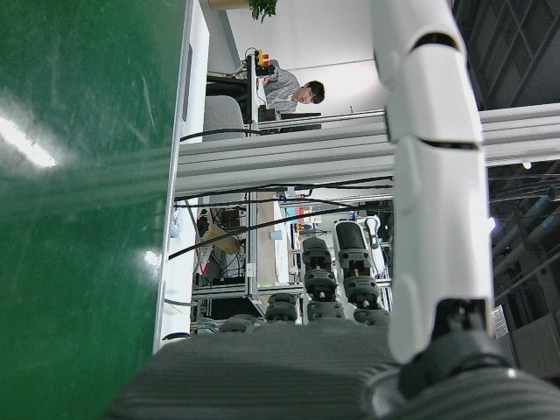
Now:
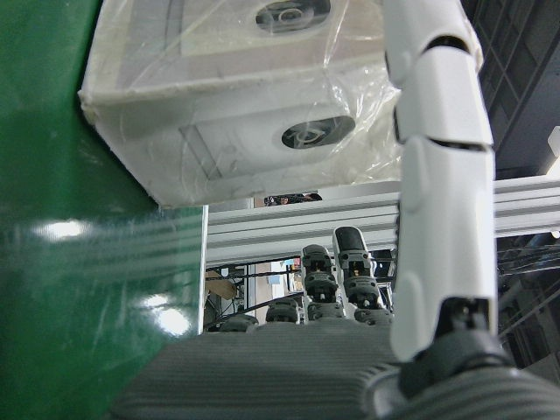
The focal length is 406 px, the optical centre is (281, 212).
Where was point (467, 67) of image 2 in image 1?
moved
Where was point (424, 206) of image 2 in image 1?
on the gripper
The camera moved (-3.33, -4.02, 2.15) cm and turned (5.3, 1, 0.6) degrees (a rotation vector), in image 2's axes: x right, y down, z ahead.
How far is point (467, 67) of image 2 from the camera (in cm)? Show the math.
Match in image 1: it moved, so can't triangulate
Depth ≈ 7.8 cm
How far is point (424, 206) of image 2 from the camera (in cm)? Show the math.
Match in image 1: it moves with the camera, so can't triangulate
Depth ≈ 7.1 cm
